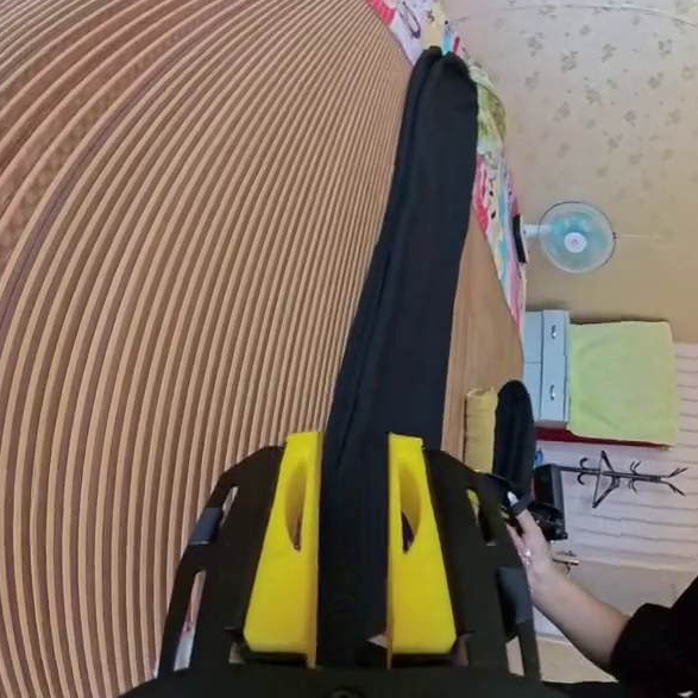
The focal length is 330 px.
Distance of the surface at <627, 452> relative to the surface at <560, 245>?
(A) 188 centimetres
(B) 119 centimetres
(A) 188 centimetres
What depth would a depth sensor at the camera report for the surface at <560, 245>?
(A) 640 centimetres
(B) 238 centimetres
(C) 145 centimetres
(D) 391 centimetres
(C) 145 centimetres
How far is the surface at <565, 357> from where the picture was taken?
(A) 229 centimetres
(B) 377 centimetres
(C) 139 centimetres
(D) 85 centimetres
(A) 229 centimetres
What is the distance between the camera and the surface at <639, 475>?
(A) 101 centimetres
(B) 193 centimetres
(C) 368 centimetres
(B) 193 centimetres
